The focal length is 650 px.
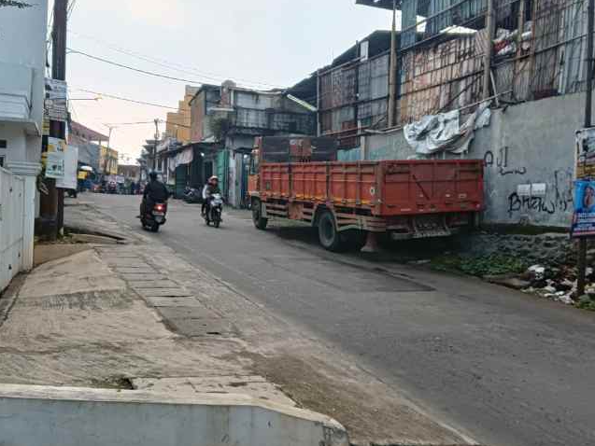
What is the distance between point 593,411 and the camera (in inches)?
199

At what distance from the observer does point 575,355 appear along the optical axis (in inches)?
269

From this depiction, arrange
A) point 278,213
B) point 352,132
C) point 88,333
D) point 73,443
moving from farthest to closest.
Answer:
point 352,132
point 278,213
point 88,333
point 73,443

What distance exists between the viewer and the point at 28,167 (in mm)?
10103

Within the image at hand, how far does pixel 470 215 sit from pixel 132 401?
11.4 meters

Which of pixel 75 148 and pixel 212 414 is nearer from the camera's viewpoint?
pixel 212 414

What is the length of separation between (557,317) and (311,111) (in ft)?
87.1

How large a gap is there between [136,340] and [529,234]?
31.9 feet

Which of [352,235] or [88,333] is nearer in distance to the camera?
[88,333]

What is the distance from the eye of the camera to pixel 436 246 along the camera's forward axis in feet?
49.3

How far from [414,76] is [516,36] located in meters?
4.87

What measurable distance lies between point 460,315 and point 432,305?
0.68m

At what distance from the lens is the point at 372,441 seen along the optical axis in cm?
409

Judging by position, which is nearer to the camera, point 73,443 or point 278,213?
point 73,443

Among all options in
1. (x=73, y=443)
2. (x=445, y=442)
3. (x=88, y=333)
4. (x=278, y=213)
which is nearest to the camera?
(x=73, y=443)

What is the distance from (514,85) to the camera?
49.4 ft

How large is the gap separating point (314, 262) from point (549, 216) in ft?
16.4

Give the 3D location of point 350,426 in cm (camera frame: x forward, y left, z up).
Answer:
(431, -36, -136)

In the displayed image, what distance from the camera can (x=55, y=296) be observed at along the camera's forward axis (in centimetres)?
812

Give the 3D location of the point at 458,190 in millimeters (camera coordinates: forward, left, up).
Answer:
(13681, -3389, 680)

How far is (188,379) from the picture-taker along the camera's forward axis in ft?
15.8

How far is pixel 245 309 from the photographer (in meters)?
8.13

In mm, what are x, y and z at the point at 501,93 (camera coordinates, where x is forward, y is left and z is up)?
(15409, -4827, 3066)
